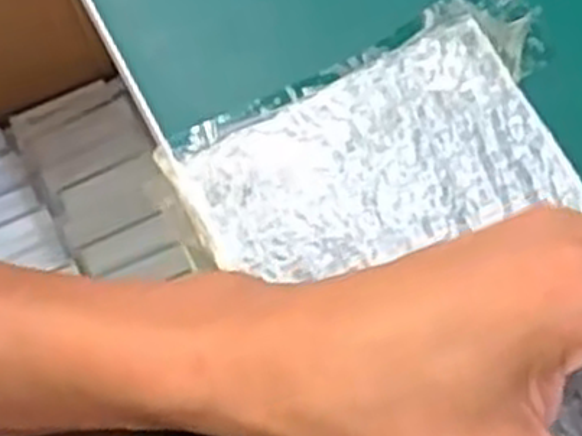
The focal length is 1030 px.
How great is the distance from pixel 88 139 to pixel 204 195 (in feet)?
2.382

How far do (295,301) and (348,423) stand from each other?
0.040m

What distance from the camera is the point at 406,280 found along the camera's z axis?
10.82 inches

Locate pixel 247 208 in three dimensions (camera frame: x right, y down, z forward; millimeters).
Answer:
(-14, -3, 343)

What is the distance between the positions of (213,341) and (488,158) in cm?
12.0

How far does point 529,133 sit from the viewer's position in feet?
1.148

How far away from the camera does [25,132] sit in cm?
104.5

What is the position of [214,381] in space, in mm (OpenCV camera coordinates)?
(-20, 43, 280)

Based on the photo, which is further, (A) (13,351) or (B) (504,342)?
(A) (13,351)

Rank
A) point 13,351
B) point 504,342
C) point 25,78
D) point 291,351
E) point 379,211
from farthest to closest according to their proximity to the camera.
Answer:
point 25,78, point 379,211, point 13,351, point 291,351, point 504,342

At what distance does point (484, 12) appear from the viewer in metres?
0.369

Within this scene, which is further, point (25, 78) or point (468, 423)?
point (25, 78)

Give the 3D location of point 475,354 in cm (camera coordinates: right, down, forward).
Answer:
(4.5, 3.3, 25.2)

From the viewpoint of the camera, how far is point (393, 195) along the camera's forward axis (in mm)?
342

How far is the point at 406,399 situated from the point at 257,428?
43 mm

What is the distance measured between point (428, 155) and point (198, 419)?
120 millimetres

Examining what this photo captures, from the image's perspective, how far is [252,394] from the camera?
27.6cm

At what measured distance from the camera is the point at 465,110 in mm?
350

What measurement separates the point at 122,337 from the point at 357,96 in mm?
120

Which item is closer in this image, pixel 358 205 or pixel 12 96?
pixel 358 205

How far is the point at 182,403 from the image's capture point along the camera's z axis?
0.935 ft

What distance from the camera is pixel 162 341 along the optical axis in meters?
0.289

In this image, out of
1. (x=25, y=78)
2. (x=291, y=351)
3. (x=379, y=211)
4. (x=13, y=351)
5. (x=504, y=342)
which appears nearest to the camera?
(x=504, y=342)
